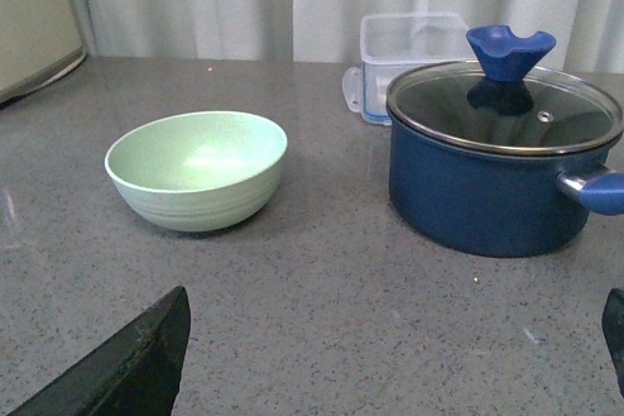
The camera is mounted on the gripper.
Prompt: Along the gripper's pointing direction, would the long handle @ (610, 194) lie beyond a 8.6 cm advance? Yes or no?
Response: yes

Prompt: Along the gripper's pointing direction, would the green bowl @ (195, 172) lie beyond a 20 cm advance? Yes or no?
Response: yes

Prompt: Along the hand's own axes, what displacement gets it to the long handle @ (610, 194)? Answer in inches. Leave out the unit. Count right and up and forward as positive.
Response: [5.6, -3.0, 6.7]

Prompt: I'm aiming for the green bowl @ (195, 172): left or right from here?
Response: left

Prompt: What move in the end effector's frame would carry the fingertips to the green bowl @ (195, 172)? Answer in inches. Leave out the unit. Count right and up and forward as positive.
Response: [-5.4, -5.3, 12.0]

